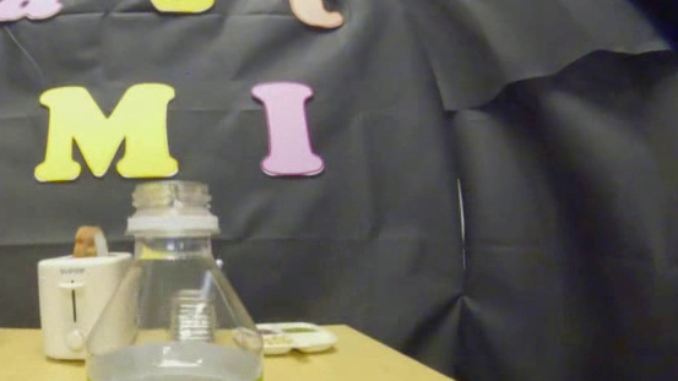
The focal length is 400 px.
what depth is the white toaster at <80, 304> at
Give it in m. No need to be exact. 0.42 meters
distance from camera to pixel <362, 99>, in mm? 1002 millimeters
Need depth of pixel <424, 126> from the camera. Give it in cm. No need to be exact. 100 centimeters
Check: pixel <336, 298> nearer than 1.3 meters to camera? Yep
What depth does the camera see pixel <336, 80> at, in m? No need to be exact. 1.01 meters
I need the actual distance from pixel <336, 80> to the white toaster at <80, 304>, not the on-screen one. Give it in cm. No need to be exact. 85 centimeters
